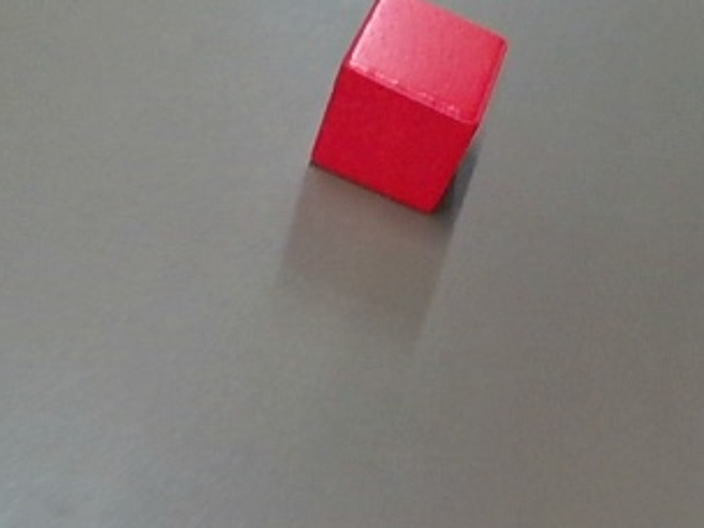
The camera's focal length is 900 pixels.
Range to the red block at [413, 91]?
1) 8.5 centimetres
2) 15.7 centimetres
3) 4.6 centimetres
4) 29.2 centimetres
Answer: 4) 29.2 centimetres
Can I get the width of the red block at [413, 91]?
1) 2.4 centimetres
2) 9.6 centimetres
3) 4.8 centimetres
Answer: 3) 4.8 centimetres
